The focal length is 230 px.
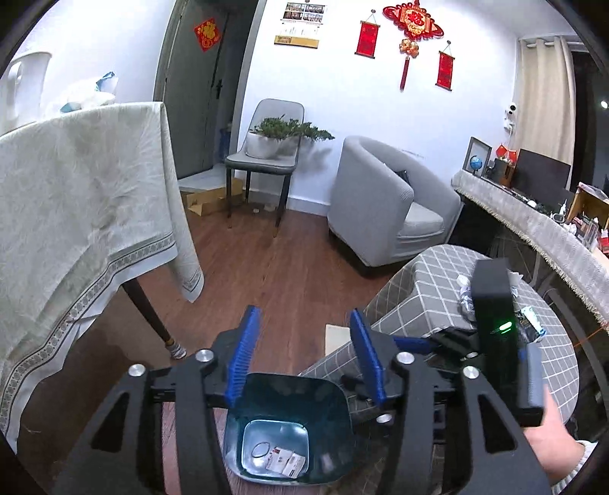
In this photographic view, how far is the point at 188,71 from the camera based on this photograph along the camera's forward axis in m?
1.552

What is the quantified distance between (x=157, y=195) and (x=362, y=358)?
0.385 meters

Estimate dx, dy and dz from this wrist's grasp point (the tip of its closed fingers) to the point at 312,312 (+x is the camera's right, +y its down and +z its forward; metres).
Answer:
(0.042, 0.217, 0.833)

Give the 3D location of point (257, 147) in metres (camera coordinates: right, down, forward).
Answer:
(-0.266, -0.622, 1.272)

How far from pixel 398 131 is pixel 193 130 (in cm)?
197.8

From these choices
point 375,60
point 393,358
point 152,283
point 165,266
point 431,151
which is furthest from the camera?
point 431,151

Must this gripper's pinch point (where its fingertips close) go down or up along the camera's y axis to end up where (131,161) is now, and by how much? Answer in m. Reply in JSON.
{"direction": "up", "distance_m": 0.171}

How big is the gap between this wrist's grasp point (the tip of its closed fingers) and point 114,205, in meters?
0.320

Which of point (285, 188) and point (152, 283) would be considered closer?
point (152, 283)

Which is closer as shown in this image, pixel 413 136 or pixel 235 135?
pixel 413 136

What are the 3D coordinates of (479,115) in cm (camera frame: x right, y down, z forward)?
(143.1, -111.1, 123.7)

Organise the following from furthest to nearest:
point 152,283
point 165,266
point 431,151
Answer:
1. point 431,151
2. point 165,266
3. point 152,283

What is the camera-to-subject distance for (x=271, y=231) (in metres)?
1.489

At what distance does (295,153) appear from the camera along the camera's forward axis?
1.466 m

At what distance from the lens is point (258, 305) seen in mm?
941

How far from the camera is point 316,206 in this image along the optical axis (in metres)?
1.806

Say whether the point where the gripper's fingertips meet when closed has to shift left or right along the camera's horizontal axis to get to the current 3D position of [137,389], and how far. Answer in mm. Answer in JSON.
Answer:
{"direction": "left", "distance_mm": 58}

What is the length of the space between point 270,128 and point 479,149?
1.658 metres

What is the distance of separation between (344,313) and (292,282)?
0.287 metres

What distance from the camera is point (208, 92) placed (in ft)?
6.333

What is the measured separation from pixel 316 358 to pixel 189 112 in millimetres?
2410

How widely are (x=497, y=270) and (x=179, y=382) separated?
171mm

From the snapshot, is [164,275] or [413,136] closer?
[164,275]

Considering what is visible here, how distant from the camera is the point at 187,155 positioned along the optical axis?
2.101m

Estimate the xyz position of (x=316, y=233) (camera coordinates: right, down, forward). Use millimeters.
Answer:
(92, -124, 1564)

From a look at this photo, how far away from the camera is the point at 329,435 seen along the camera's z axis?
42.0cm

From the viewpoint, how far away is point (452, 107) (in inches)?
49.85
